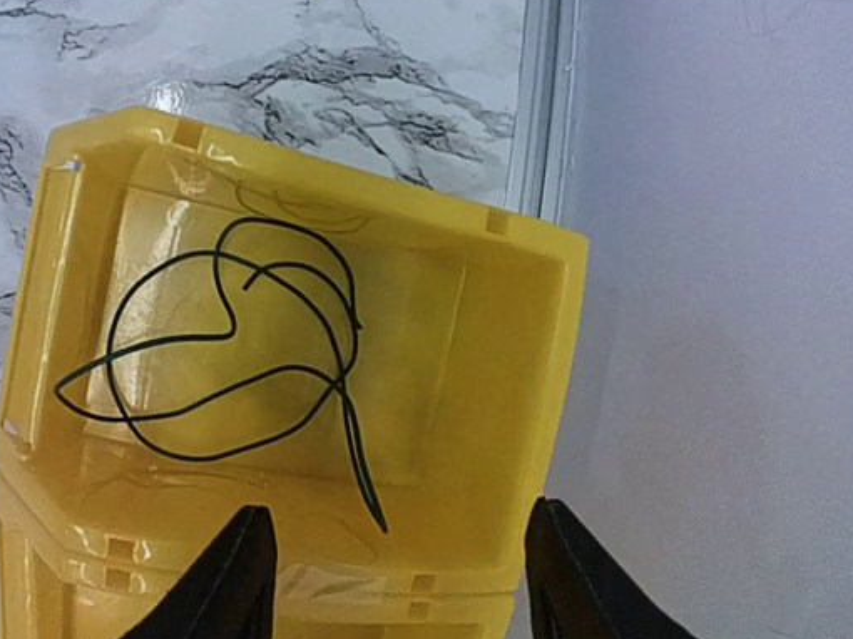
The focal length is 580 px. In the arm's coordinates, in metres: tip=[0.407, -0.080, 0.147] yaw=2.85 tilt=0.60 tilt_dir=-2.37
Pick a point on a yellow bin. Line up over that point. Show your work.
Yellow bin: pixel (469, 290)
Where the gripper would land: (294, 392)
Gap right in the image: about 0.070 m
Gap up in the image: about 0.040 m
Image right, in the arm's axes = (cos(yaw), sin(yaw)) = (cos(2.85), sin(2.85)) = (-0.958, 0.287)
Image up, in the arm's axes = (-sin(yaw), cos(yaw)) = (-0.287, -0.958)
Move = gap right * image right + gap up * image up = 0.070 * (-0.958, 0.287) + 0.040 * (-0.287, -0.958) = (-0.079, -0.018) m
New position = tip + move = (0.407, -0.080) + (-0.079, -0.018) = (0.328, -0.098) m
Length of the move = sqrt((-0.079)^2 + (-0.018)^2) = 0.081 m
Already lined up (within 0.02 m)? 0.081 >= 0.02, so no
